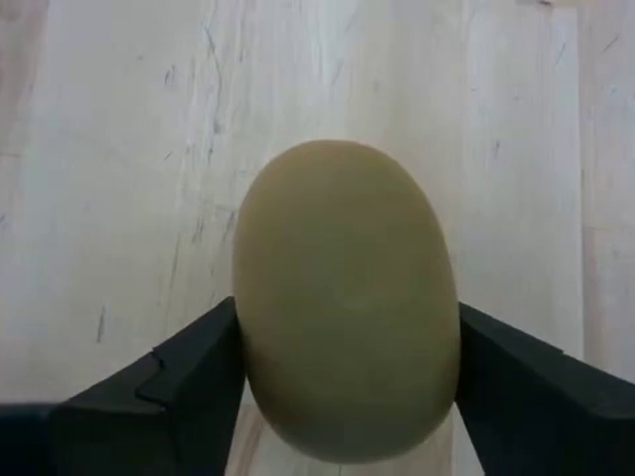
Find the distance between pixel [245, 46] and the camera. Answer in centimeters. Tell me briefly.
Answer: 13.3 centimetres or so.
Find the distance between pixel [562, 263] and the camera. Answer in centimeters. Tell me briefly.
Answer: 14.0 centimetres or so.
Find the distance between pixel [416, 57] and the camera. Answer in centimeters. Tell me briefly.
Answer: 14.2 centimetres or so.
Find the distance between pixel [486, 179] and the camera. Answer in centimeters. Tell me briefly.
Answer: 14.0 centimetres or so.
